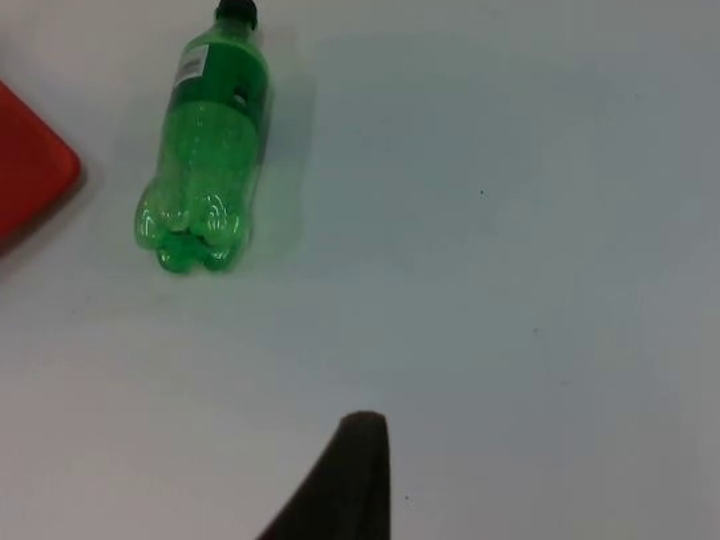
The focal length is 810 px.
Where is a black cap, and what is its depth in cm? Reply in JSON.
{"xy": [237, 8], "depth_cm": 59.8}
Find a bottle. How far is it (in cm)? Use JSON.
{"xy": [193, 211], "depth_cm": 46.7}
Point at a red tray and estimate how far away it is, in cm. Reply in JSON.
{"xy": [40, 167], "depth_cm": 55.0}
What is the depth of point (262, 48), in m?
0.64
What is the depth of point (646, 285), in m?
0.48
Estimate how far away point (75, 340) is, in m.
0.47
